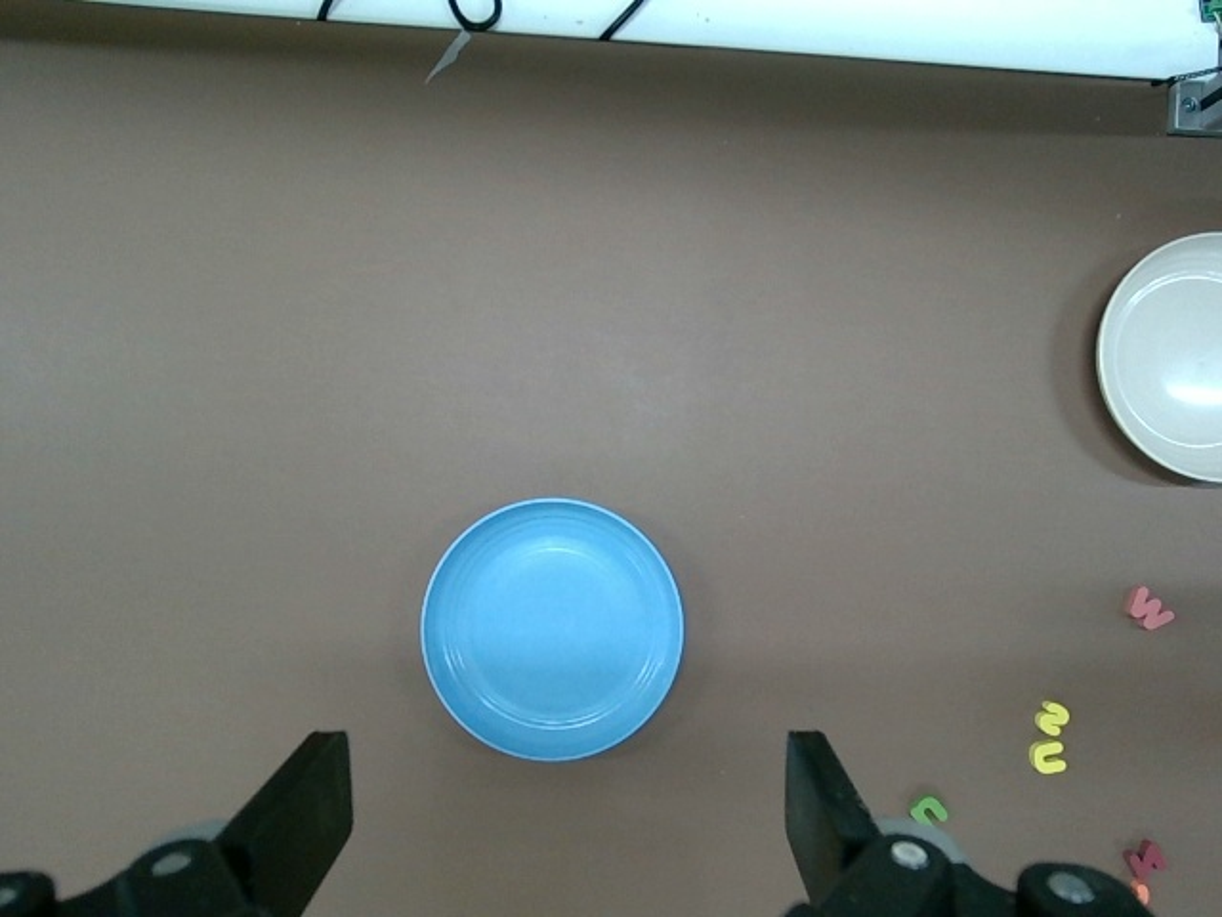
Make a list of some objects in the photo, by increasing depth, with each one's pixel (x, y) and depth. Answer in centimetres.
- blue plate: [552, 629]; 57.4 cm
- white plate: [1159, 337]; 58.6 cm

